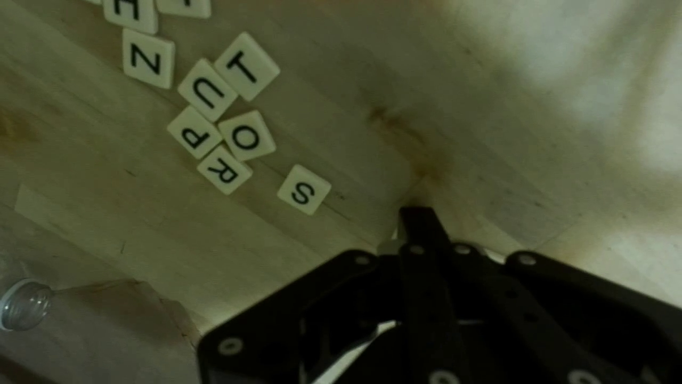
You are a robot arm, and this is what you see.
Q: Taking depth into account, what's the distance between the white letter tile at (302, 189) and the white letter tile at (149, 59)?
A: Close to 3.1 inches.
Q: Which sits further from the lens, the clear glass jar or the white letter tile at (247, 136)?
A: The clear glass jar is more distant.
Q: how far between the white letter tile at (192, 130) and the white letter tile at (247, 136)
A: Just about 1.0 inches.
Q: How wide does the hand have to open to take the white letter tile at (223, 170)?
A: 0.7 inches or so.
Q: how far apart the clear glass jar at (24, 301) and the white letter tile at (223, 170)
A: About 5.8 inches apart.
